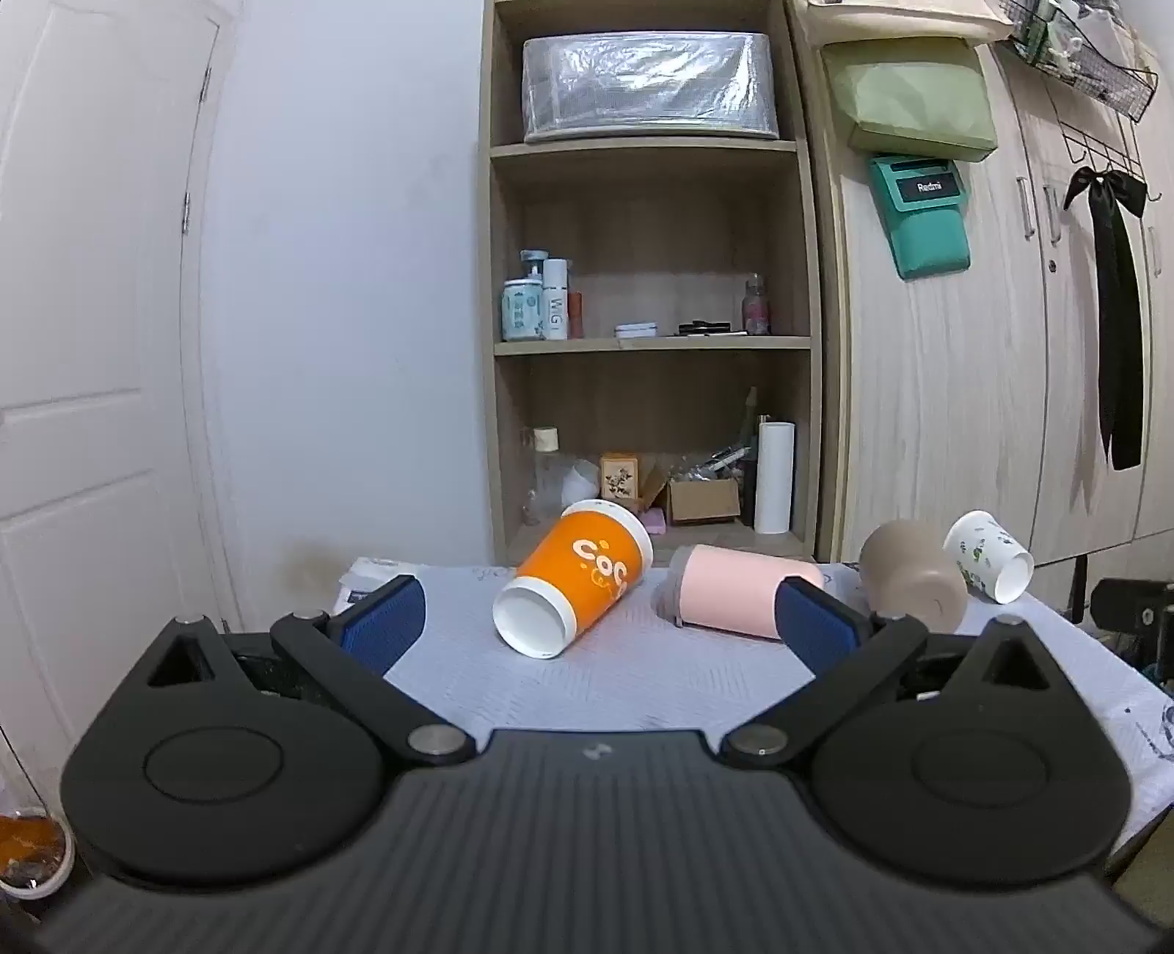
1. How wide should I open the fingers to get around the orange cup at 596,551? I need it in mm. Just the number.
69
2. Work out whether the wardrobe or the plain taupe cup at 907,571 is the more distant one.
wardrobe
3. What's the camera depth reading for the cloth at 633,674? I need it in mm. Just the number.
348
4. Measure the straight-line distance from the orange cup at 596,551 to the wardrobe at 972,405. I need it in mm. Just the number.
637
